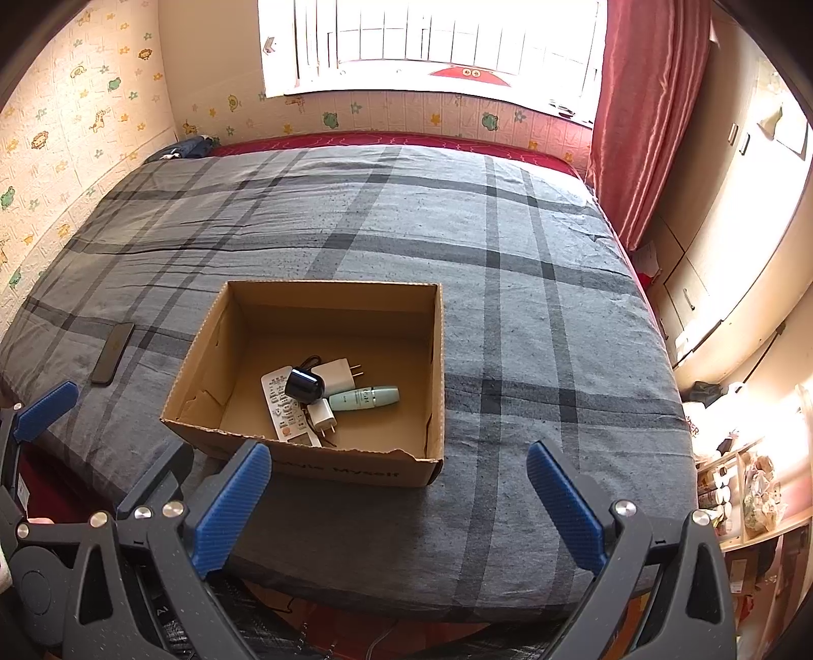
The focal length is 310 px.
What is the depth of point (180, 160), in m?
0.899
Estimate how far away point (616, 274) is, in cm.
55.8
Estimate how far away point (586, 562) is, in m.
0.061
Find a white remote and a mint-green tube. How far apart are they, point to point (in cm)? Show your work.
White remote: pixel (280, 404), depth ≈ 37.5 cm
Mint-green tube: pixel (364, 397), depth ≈ 37.9 cm
Difference across the image ≈ 10.9 cm
Depth difference = 37.9 − 37.5 = 0.4 cm
Total distance = √(difference across the image² + depth difference²) = √(10.9² + 0.4²) = 10.9 cm
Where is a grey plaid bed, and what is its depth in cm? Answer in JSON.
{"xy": [534, 305], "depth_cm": 50.7}
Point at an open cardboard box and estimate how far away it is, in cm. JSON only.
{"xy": [204, 351], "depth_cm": 33.9}
